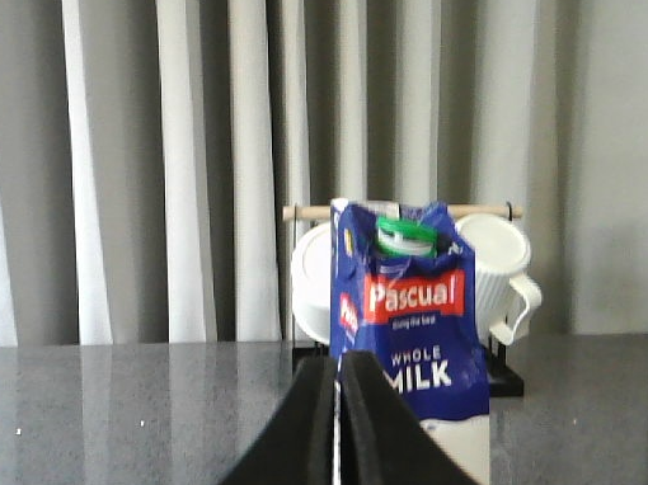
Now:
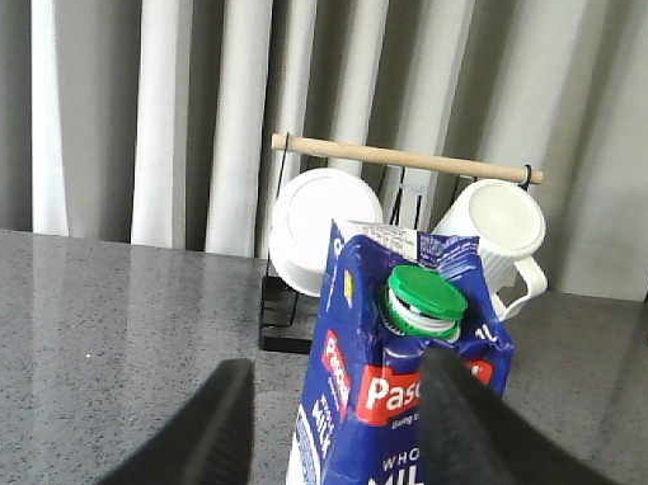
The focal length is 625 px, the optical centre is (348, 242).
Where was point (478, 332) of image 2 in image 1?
[449, 250]
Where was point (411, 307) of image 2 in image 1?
[395, 235]
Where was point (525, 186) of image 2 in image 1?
[509, 219]
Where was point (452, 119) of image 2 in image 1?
[441, 190]
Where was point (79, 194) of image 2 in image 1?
[120, 304]
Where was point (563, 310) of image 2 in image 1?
[578, 347]
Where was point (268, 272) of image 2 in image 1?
[295, 342]
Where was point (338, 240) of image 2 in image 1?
[336, 214]
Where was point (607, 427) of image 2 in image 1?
[630, 423]
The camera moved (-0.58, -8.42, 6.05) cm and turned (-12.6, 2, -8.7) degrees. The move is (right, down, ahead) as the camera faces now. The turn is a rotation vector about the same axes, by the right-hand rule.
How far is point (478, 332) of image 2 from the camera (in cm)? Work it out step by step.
Match in image 1: (449, 250)
Lens distortion: small
Corrected for the turn = (449, 250) rotated by (12.6, -2, 8.7) degrees = (437, 125)
Shift in y = 125 - 332 = -207 px
Pixels from centre = 125 - 242 = -117 px
Depth = (focal length · move down - pixels from centre · move ahead) / shift = (625 · (-8.42) - (-117) · 6.05) / (-207) = (-5262.5 - (-707.85)) / (-207) = -4554.65 / (-207) = 22.0 cm
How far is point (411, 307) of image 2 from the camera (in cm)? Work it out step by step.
Match in image 1: (395, 235)
Lens distortion: small
Corrected for the turn = (395, 235) rotated by (12.6, -2, 8.7) degrees = (385, 101)
Shift in y = 101 - 307 = -206 px
Pixels from centre = 101 - 242 = -141 px
Depth = (focal length · move down - pixels from centre · move ahead) / shift = (625 · (-8.42) - (-141) · 6.05) / (-206) = (-5262.5 - (-853.05)) / (-206) = -4409.45 / (-206) = 21.4 cm
